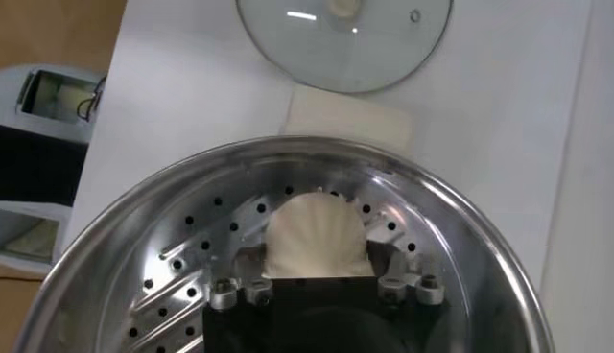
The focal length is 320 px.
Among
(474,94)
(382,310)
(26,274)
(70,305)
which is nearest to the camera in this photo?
(382,310)

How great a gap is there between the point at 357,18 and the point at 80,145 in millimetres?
787

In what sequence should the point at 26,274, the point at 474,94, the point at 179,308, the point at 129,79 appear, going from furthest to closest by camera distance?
1. the point at 26,274
2. the point at 474,94
3. the point at 129,79
4. the point at 179,308

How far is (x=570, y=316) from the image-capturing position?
1.335 ft

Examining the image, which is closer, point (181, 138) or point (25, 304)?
point (181, 138)

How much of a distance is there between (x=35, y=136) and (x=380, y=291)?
89.2 centimetres

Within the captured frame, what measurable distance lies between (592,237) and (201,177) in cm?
49.3

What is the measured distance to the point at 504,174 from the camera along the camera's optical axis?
1.386 feet

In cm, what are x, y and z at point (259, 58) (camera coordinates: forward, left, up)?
(39.5, 6.2, 15.4)

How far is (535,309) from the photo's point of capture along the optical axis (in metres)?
0.21

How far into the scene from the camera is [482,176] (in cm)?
41.9

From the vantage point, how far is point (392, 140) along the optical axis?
1.341 ft

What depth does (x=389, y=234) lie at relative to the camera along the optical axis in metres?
0.26

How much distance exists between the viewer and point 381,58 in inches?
16.03

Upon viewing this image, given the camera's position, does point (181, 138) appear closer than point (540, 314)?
No

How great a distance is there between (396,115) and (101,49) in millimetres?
1131

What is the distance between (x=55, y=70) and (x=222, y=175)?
0.94m

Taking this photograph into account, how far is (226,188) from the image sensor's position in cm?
25.5

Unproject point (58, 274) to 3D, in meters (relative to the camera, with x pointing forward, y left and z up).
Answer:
(0.183, 0.147, -0.054)

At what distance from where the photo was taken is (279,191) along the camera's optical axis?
26.0cm

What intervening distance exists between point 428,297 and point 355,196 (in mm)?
122

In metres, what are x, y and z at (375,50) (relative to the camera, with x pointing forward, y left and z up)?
(0.406, -0.086, 0.170)

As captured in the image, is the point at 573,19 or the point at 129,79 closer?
the point at 129,79
